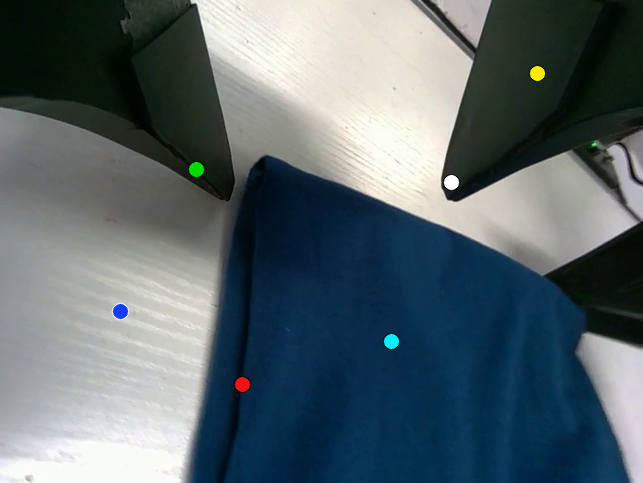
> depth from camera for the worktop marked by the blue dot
110 millimetres
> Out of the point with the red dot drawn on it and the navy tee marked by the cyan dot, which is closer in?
the point with the red dot drawn on it
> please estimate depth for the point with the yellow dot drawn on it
85 millimetres
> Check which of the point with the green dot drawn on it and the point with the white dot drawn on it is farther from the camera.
the point with the white dot drawn on it
